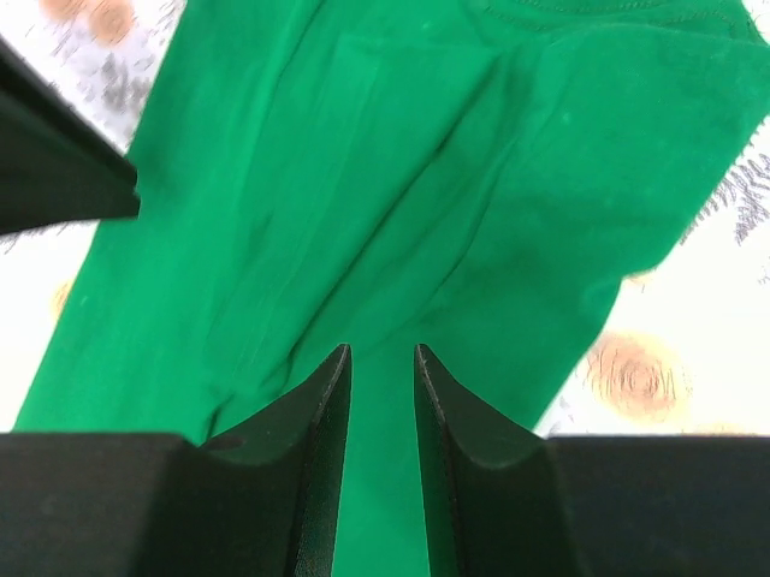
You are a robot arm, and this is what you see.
From fingertips to the green cloth at <383, 177>, what's the distance? Answer in a sentence.
The Euclidean distance from the gripper fingertips to the green cloth at <383, 177> is 87 mm.
